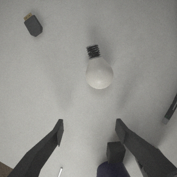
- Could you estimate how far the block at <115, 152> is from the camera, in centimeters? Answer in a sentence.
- From the viewpoint of this photo, the block at <115, 152> is 16.1 cm away.
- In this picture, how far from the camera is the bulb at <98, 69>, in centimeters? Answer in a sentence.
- Looking through the camera, the bulb at <98, 69> is about 12.9 cm away.
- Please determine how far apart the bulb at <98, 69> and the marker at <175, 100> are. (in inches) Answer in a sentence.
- distance from the bulb at <98, 69> to the marker at <175, 100> is roughly 6.2 in
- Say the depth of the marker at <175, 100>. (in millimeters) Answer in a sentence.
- The marker at <175, 100> appears at a camera distance of 168 mm.
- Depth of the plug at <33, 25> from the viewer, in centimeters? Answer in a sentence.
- Measured from the camera, the plug at <33, 25> is 13.7 cm away.
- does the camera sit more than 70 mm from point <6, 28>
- Yes
